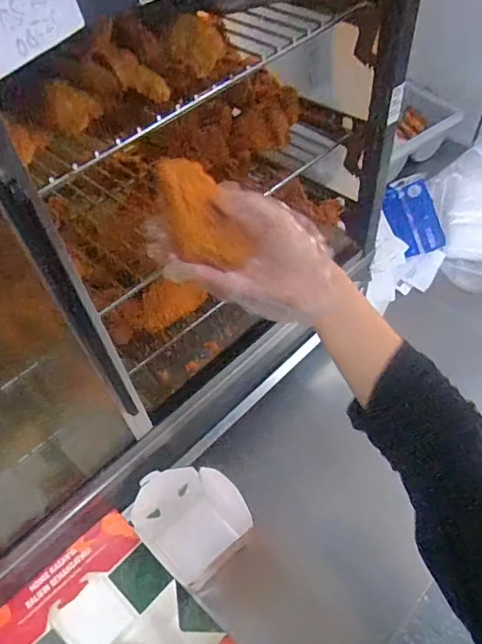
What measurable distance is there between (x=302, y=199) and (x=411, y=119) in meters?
0.545

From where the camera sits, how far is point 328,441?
0.708 metres

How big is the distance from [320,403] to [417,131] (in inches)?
25.89

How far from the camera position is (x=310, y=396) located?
0.715 m

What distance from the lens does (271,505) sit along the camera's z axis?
702mm

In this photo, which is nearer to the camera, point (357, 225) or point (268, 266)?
point (268, 266)

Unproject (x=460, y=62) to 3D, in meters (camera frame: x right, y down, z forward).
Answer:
(0.432, -0.506, 0.995)

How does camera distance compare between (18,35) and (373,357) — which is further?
(373,357)

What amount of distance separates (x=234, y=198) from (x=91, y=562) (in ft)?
1.375

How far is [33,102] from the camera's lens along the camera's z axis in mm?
371

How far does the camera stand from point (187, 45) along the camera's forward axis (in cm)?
42.9

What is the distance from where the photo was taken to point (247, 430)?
721mm

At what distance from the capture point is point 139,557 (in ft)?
1.747

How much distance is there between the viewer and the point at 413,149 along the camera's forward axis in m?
1.015

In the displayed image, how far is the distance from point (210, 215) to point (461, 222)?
681mm

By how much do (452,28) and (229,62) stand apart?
75.5 cm

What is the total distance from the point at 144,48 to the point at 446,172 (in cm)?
77.5

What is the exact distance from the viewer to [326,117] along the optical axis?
0.619 metres

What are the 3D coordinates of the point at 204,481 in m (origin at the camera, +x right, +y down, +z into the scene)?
(-0.047, 0.208, 0.629)

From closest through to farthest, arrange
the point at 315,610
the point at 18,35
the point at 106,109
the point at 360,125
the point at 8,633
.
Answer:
the point at 18,35, the point at 106,109, the point at 8,633, the point at 360,125, the point at 315,610

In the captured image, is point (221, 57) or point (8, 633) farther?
point (8, 633)

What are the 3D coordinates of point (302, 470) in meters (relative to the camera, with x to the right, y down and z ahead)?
(0.091, 0.219, 0.711)

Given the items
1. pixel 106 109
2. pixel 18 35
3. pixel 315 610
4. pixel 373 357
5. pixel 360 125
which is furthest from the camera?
pixel 315 610
